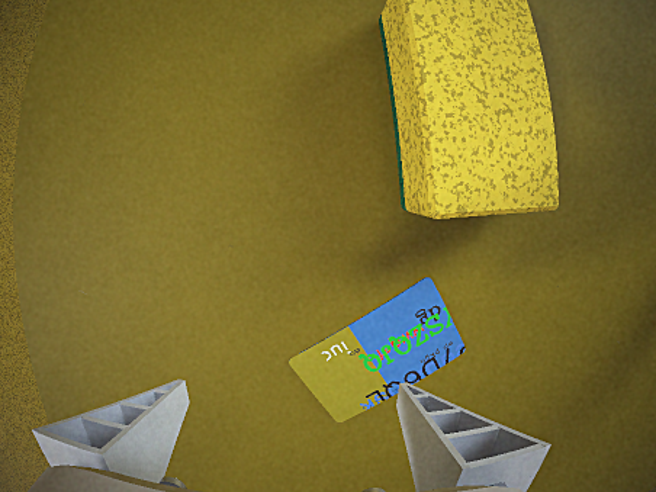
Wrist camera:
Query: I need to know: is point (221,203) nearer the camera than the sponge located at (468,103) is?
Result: no
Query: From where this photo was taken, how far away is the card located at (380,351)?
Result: Its depth is about 166 mm.
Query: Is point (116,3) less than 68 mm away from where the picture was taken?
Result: no
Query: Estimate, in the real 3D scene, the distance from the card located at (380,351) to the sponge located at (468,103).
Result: I get 126 mm.
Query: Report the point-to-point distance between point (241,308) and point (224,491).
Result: About 154 mm apart.
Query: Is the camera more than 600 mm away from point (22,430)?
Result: yes
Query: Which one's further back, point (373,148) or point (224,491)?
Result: It would be point (224,491).
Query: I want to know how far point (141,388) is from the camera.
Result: The camera is 164 mm from point (141,388).
